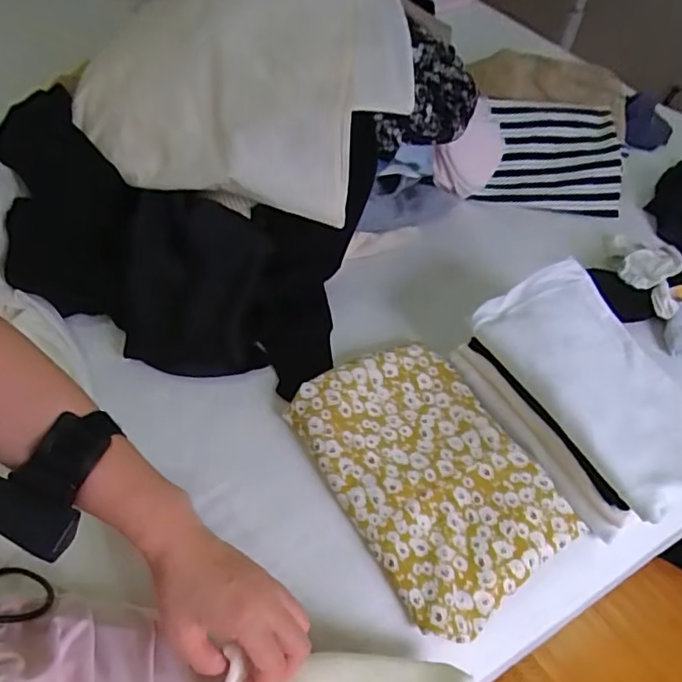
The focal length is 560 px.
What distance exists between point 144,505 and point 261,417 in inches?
9.47

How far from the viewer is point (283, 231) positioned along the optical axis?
0.67 metres

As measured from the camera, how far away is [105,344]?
2.106ft

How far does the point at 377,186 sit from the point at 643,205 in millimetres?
476

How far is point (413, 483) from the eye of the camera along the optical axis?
538 millimetres

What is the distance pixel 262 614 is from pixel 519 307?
41.5 cm

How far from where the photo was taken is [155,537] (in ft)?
1.15

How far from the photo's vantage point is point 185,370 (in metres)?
0.61

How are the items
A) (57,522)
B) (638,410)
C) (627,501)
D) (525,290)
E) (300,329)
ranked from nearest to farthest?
(57,522), (627,501), (638,410), (525,290), (300,329)

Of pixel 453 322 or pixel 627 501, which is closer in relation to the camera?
pixel 627 501

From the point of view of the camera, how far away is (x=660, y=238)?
0.85 metres

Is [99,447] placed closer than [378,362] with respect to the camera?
Yes

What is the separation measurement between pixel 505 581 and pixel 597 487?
12.9 centimetres

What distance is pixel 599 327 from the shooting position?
601 millimetres

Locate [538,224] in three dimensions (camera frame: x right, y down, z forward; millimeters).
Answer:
(293, -167, 881)

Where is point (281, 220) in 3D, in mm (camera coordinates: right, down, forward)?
(-69, -131, 654)

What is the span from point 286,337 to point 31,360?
355 millimetres

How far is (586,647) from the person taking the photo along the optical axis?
0.90 meters

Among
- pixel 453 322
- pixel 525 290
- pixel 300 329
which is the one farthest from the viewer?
pixel 453 322

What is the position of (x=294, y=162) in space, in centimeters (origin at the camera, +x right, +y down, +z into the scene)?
(-4.8, -17.4, 58.8)

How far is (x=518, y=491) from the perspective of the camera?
53.7 centimetres

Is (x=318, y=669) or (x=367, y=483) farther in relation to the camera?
(x=367, y=483)

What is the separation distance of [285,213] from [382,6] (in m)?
0.26
